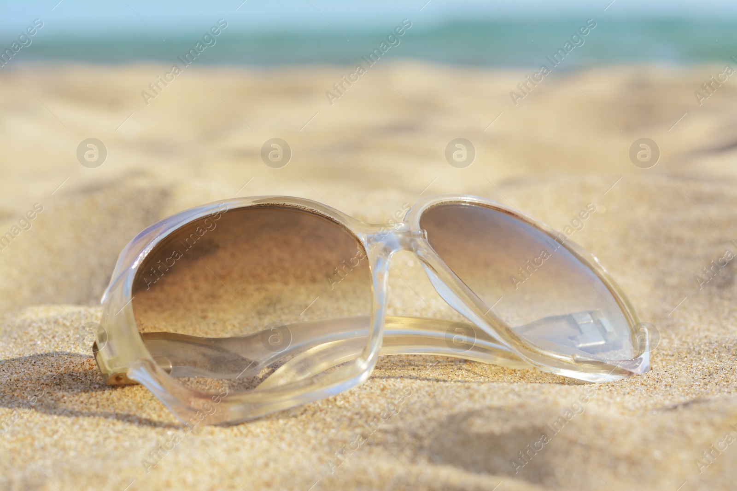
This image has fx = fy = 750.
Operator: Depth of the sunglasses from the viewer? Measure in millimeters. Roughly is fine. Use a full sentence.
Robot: The sunglasses lies at roughly 206 mm from the camera.
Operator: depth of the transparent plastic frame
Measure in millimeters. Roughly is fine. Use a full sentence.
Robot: The distance from the camera to the transparent plastic frame is 180 mm.
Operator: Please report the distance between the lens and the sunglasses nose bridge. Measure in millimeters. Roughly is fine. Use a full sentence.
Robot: The range from the camera to the sunglasses nose bridge is 191 mm.
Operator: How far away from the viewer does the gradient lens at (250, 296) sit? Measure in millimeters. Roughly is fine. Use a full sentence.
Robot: The range from the camera to the gradient lens at (250, 296) is 200 mm.
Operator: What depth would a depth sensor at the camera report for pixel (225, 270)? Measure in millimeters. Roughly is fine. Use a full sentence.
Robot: The estimated depth of pixel (225, 270) from the camera is 195 mm.
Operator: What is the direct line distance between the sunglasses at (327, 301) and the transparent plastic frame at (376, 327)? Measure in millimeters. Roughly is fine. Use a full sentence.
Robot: The actual distance between the sunglasses at (327, 301) and the transparent plastic frame at (376, 327) is close to 29 mm.
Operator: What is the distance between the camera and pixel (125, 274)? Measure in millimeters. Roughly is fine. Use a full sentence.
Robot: The depth of pixel (125, 274) is 173 mm.
